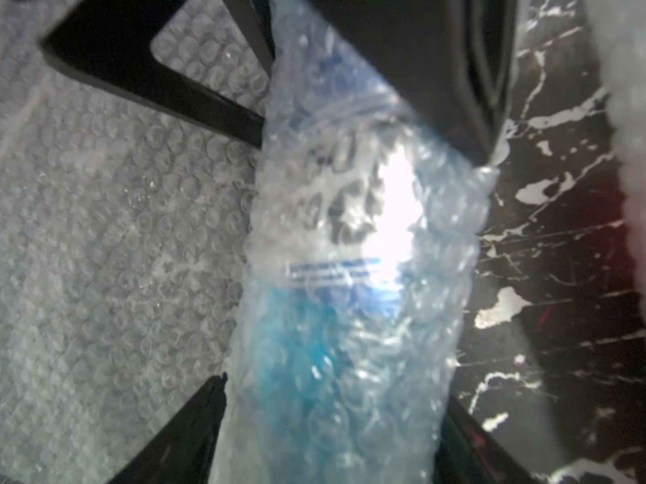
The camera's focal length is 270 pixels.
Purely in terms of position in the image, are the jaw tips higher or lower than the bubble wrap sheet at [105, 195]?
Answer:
Lower
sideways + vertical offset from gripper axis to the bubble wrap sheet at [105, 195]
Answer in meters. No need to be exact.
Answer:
Left 0.11 meters / up 0.04 meters
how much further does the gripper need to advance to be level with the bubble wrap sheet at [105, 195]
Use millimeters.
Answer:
About 70 millimeters
